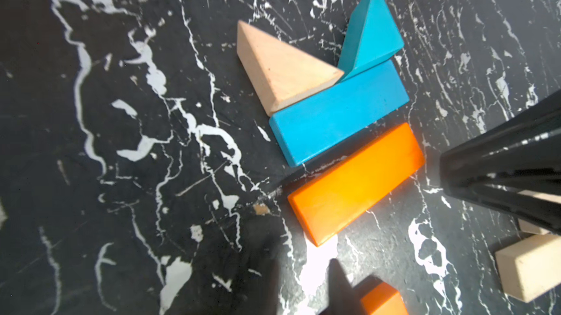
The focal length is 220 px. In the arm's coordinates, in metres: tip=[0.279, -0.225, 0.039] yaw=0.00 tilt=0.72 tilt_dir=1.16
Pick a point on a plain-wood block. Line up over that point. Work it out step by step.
Plain-wood block: pixel (533, 264)
Spot straight below the gripper: (288, 252)
Gap right in the image ~ 0.179 m
Gap up in the image ~ -0.019 m
Image right, in the arm's axes = (cos(yaw), sin(yaw)) = (cos(0.00), sin(0.00)) = (1.000, 0.000)
Image up, in the arm's axes = (-sin(yaw), cos(yaw)) = (0.000, 1.000)
Move = gap right * image right + gap up * image up = 0.179 * (1.000, 0.000) + (-0.019) * (0.000, 1.000) = (0.179, -0.019) m
Goal = tip + move = (0.279, -0.225) + (0.179, -0.019) = (0.458, -0.244) m
Length of the move = sqrt(0.179**2 + (-0.019)**2) = 0.180 m
Lined up to begin with (within 0.02 m)? 0.180 >= 0.02, so no
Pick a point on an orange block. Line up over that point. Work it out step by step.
Orange block: pixel (332, 199)
Spot straight below the gripper: (288, 252)
Gap right in the image ~ 0.016 m
Gap up in the image ~ 0.028 m
Image right, in the arm's axes = (cos(yaw), sin(yaw)) = (cos(0.00), sin(0.00)) = (1.000, 0.000)
Image up, in the arm's axes = (-sin(yaw), cos(yaw)) = (0.000, 1.000)
Move = gap right * image right + gap up * image up = 0.016 * (1.000, 0.000) + 0.028 * (0.000, 1.000) = (0.016, 0.028) m
Goal = tip + move = (0.279, -0.225) + (0.016, 0.028) = (0.295, -0.197) m
Length of the move = sqrt(0.016**2 + 0.028**2) = 0.032 m
Lined up to begin with (within 0.02 m)? 0.032 >= 0.02, so no
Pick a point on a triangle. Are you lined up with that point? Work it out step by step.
Triangle: pixel (289, 75)
Spot straight below the gripper: (288, 252)
Gap right in the image ~ -0.008 m
Gap up in the image ~ 0.083 m
Image right, in the arm's axes = (cos(yaw), sin(yaw)) = (cos(0.00), sin(0.00)) = (1.000, 0.000)
Image up, in the arm's axes = (-sin(yaw), cos(yaw)) = (0.000, 1.000)
Move = gap right * image right + gap up * image up = -0.008 * (1.000, 0.000) + 0.083 * (0.000, 1.000) = (-0.008, 0.083) m
Goal = tip + move = (0.279, -0.225) + (-0.008, 0.083) = (0.271, -0.142) m
Length of the move = sqrt((-0.008)**2 + 0.083**2) = 0.083 m
Lined up (within 0.02 m)? 0.083 >= 0.02, so no
